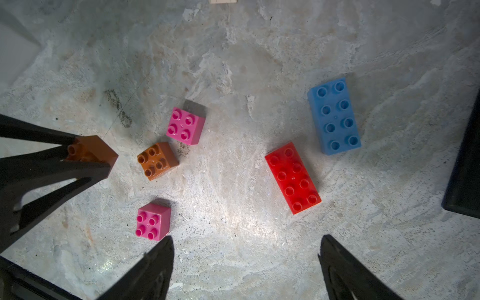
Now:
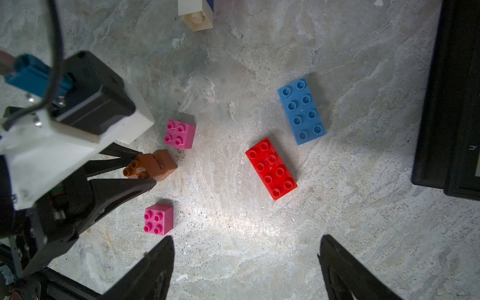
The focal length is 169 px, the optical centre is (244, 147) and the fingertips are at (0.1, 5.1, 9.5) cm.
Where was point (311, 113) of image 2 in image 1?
[348, 121]
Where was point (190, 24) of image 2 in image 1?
out of view
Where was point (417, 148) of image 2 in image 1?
[453, 170]
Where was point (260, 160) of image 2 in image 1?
[283, 168]
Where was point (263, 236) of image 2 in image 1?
[273, 249]
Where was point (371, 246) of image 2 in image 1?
[389, 268]
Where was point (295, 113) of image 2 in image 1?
[329, 118]
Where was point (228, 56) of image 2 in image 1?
[252, 40]
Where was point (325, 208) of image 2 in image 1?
[345, 226]
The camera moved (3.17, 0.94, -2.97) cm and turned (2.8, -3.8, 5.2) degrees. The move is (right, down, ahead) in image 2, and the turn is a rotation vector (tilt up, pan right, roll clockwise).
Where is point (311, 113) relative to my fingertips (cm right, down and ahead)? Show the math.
Same point in image 1: (348, 121)
Lens distortion: small
With the camera's turn undone = (348, 121) rotated by (-2.8, 3.8, -5.2) degrees = (361, 118)
Shift in x = 361 − 311 = 50 px
Pixels from centre = 361 − 244 = 117 px
Depth = (focal length × move right − pixels from centre × move ahead) / shift = (169 × 3.17 − 117 × (-2.97)) / 50 = (535.73 − (-347.49)) / 50 = 883.22 / 50 = 17.7 cm
Right of the camera ≈ 7.0 cm
Down from the camera ≈ -3.4 cm
Offset = (right, down, depth) − fingertips = (7.0, -3.4, 17.7) − (0.1, 5.1, 9.5) = (6.9, -8.5, 8.2) cm
Between the fingers? no
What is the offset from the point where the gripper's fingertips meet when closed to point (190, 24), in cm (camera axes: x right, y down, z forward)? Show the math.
Same point in image 1: out of view, so can't triangulate
Estimated depth ≈ 20.9 cm
Right of the camera ≈ -6.8 cm
Down from the camera ≈ -14.3 cm
Offset = (right, down, depth) − fingertips = (-6.8, -14.3, 20.9) − (0.1, 5.1, 9.5) = (-6.9, -19.4, 11.4) cm
Between the fingers? no
